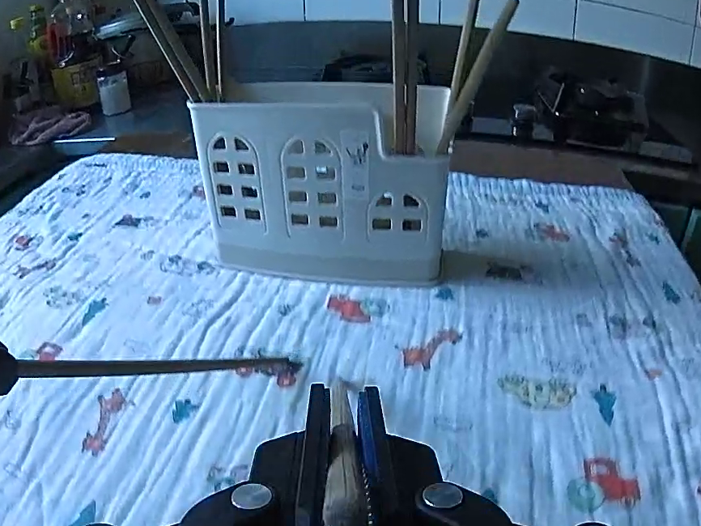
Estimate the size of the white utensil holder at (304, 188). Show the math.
True span ≈ 18.6 cm
Opposite edges: (203, 177), (446, 186)
Span in the image = √((446 − 203)² + (186 − 177)²) = 243 px
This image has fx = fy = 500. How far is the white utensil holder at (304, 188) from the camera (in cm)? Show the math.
Distance from the camera = focal length × true span ÷ span in the image = 500 × 18.6 ÷ 243 = 38.3 cm
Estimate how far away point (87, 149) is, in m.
0.827
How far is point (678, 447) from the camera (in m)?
0.241
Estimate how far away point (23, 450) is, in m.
0.256
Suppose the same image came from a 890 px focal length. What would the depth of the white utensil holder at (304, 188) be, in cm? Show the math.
Distance from the camera = focal length × true span ÷ span in the image = 890 × 18.6 ÷ 243 = 68.1 cm
